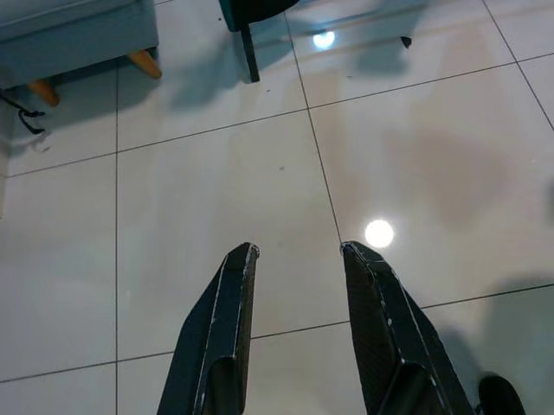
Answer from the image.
The distance from the camera to the spot at pixel column 60, row 127 is 1.042 m.
Comparing the spot at pixel column 391, row 230 and the spot at pixel column 15, row 211, the more distant object is the spot at pixel column 15, row 211.
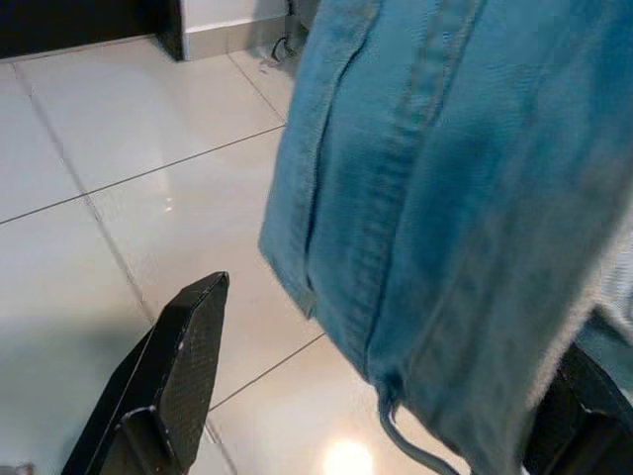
The distance from the camera to the spot at pixel column 99, row 209 is 0.894 m.
Comparing the spot at pixel column 173, row 333 and the spot at pixel column 43, row 253, the more distant object is the spot at pixel column 43, row 253.
